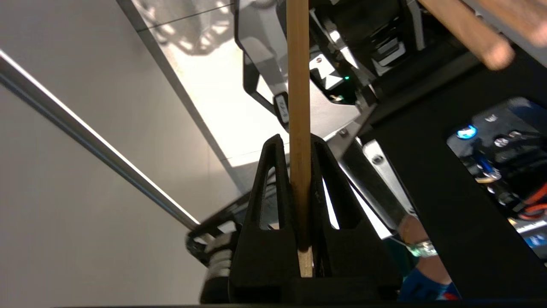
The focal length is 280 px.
How distant is the surface at (209, 13) from the surface at (256, 109)?
(A) 61.2cm
(B) 93.0cm
(C) 40.2cm
(D) 26.5cm

(C) 40.2cm

How distant is the surface at (413, 99) from the surface at (395, 29)?
(A) 84.6cm
(B) 39.6cm
(C) 180.6cm

(B) 39.6cm

How distant is the surface at (477, 251) from the surface at (529, 264) (cm)?

2.3cm

Quick one: depth of the surface at (529, 264)?
(A) 55.0cm
(B) 15.0cm
(C) 28.7cm
(D) 7.8cm

(B) 15.0cm

